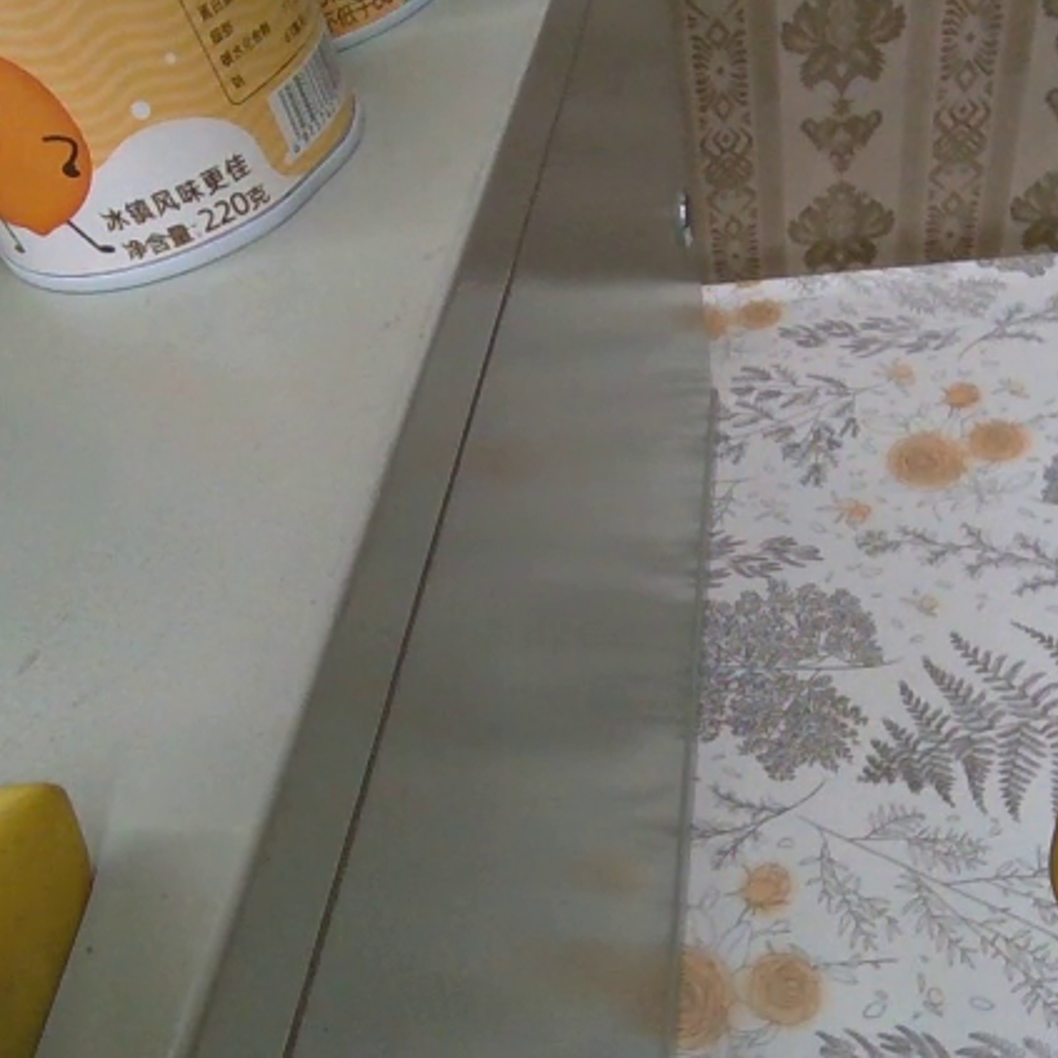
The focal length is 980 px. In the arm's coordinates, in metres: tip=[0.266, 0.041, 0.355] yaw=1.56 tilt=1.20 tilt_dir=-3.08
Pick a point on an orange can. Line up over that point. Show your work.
Orange can: pixel (103, 61)
Spot straight below the gripper: (570, 829)
Gap right in the picture ≈ -0.058 m
Gap up in the picture ≈ 0.100 m
Picture right, in the arm's axes = (cos(yaw), sin(yaw)) = (cos(1.56), sin(1.56)) = (0.011, 1.000)
Picture up, in the arm's axes = (-sin(yaw), cos(yaw)) = (-1.000, 0.011)
Move = gap right · picture right + gap up · picture up = -0.058 · (0.011, 1.000) + 0.100 · (-1.000, 0.011) = (-0.101, -0.057) m
New position = tip + move = (0.266, 0.041) + (-0.101, -0.057) = (0.165, -0.016) m
Length of the move = √((-0.101)² + (-0.057)²) = 0.116 m
Lined up to begin with (within 0.02 m)? 0.116 ≥ 0.02, so no
